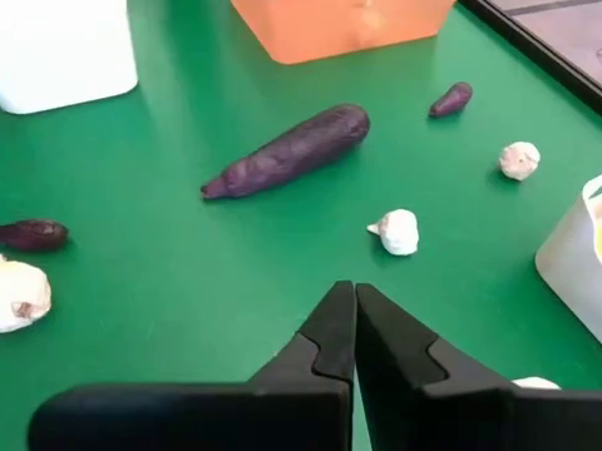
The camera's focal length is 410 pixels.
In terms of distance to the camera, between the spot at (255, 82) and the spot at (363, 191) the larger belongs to the spot at (255, 82).
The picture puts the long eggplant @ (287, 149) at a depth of 13.2 inches.
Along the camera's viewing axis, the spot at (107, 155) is 14.4 inches out.
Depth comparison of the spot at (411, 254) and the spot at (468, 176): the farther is the spot at (468, 176).
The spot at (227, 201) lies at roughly 13.5 inches from the camera.
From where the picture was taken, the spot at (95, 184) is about 13.6 inches away.
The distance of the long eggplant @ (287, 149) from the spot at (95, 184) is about 6.4 inches.
